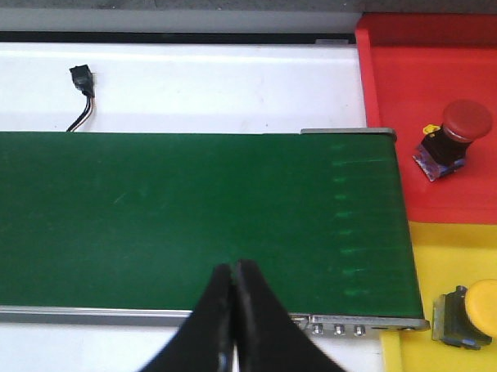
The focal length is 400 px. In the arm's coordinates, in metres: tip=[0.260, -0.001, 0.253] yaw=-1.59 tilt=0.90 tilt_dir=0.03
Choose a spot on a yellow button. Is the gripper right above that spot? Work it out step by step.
Yellow button: at (481, 295)
Spot straight below the gripper: (258, 367)
Error right in the image ~ 0.148 m
Error up in the image ~ 0.040 m
Image right, in the arm's axes = (cos(yaw), sin(yaw)) = (cos(-1.59), sin(-1.59)) = (-0.019, -1.000)
Image up, in the arm's axes = (-sin(yaw), cos(yaw)) = (1.000, -0.019)
Move = error right * image right + error up * image up = 0.148 * (-0.019, -1.000) + 0.040 * (1.000, -0.019) = (0.037, -0.149) m
New position = tip + move = (0.260, -0.001) + (0.037, -0.149) = (0.297, -0.150) m
Distance to move = sqrt(0.037**2 + (-0.149)**2) = 0.154 m
Lined up (within 0.02 m)? 0.154 >= 0.02, so no
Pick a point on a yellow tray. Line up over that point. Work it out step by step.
Yellow tray: at (456, 254)
Spot straight below the gripper: (258, 367)
Error right in the image ~ 0.174 m
Error up in the image ~ 0.094 m
Image right, in the arm's axes = (cos(yaw), sin(yaw)) = (cos(-1.59), sin(-1.59)) = (-0.019, -1.000)
Image up, in the arm's axes = (-sin(yaw), cos(yaw)) = (1.000, -0.019)
Move = error right * image right + error up * image up = 0.174 * (-0.019, -1.000) + 0.094 * (1.000, -0.019) = (0.091, -0.176) m
New position = tip + move = (0.260, -0.001) + (0.091, -0.176) = (0.351, -0.177) m
Distance to move = sqrt(0.091**2 + (-0.176)**2) = 0.198 m
Lined up to begin with (within 0.02 m)? 0.198 >= 0.02, so no
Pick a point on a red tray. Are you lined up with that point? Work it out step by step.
Red tray: at (425, 62)
Spot straight below the gripper: (258, 367)
Error right in the image ~ 0.199 m
Error up in the image ~ 0.317 m
Image right, in the arm's axes = (cos(yaw), sin(yaw)) = (cos(-1.59), sin(-1.59)) = (-0.019, -1.000)
Image up, in the arm's axes = (-sin(yaw), cos(yaw)) = (1.000, -0.019)
Move = error right * image right + error up * image up = 0.199 * (-0.019, -1.000) + 0.317 * (1.000, -0.019) = (0.313, -0.205) m
New position = tip + move = (0.260, -0.001) + (0.313, -0.205) = (0.573, -0.206) m
Distance to move = sqrt(0.313**2 + (-0.205)**2) = 0.374 m
Lined up (within 0.02 m)? 0.374 >= 0.02, so no
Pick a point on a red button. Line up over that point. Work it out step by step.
Red button: at (467, 118)
Spot straight below the gripper: (258, 367)
Error right in the image ~ 0.178 m
Error up in the image ~ 0.181 m
Image right, in the arm's axes = (cos(yaw), sin(yaw)) = (cos(-1.59), sin(-1.59)) = (-0.019, -1.000)
Image up, in the arm's axes = (-sin(yaw), cos(yaw)) = (1.000, -0.019)
Move = error right * image right + error up * image up = 0.178 * (-0.019, -1.000) + 0.181 * (1.000, -0.019) = (0.178, -0.181) m
New position = tip + move = (0.260, -0.001) + (0.178, -0.181) = (0.438, -0.182) m
Distance to move = sqrt(0.178**2 + (-0.181)**2) = 0.254 m
Lined up to begin with (within 0.02 m)? 0.254 >= 0.02, so no
